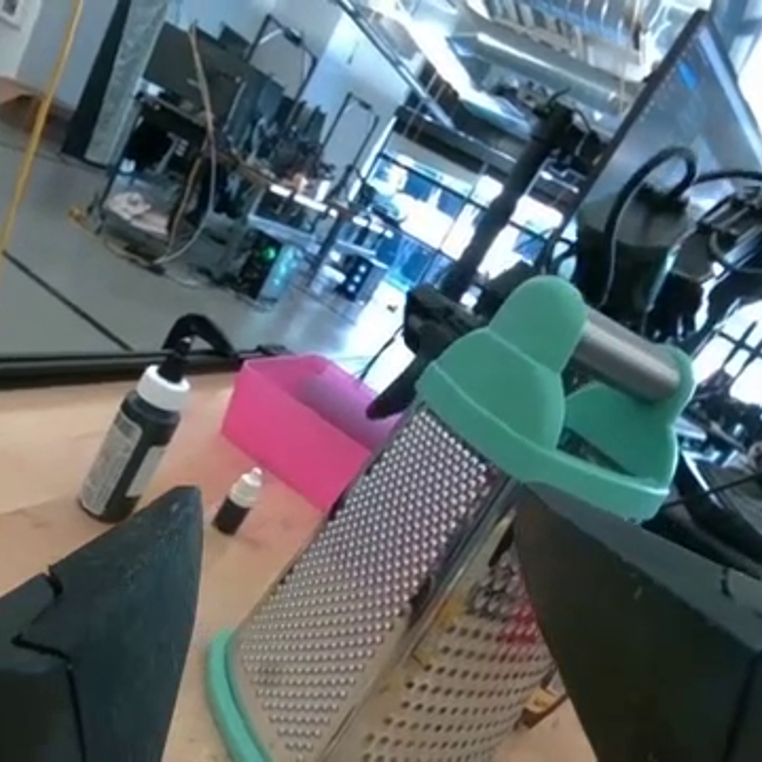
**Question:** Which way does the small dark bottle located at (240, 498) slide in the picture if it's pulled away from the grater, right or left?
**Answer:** left

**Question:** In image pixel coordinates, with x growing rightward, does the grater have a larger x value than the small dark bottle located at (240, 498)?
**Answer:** yes

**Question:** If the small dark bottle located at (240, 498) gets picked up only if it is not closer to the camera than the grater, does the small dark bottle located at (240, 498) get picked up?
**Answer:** yes

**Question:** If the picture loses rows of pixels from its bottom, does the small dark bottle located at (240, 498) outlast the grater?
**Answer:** yes

